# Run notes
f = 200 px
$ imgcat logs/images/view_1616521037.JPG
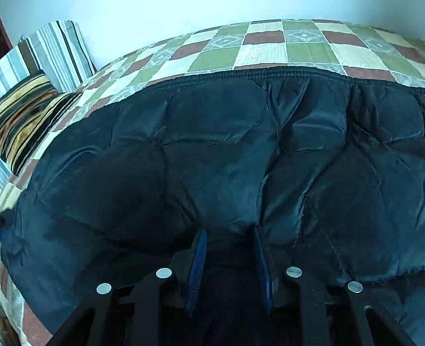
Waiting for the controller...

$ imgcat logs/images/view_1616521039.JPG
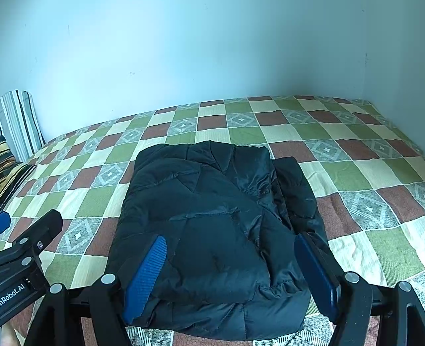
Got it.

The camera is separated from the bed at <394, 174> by 33.9 centimeters.
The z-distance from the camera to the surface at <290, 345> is 15.4 centimeters.
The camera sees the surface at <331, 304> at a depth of 5.6 centimeters.
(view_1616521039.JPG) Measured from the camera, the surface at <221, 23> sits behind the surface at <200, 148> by 27.6 centimeters.
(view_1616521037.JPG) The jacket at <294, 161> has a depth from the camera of 14.2 centimeters.
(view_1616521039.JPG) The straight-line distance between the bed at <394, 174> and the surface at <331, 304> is 47.6 centimeters.
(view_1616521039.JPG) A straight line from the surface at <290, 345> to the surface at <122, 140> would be 70.9 centimeters long.
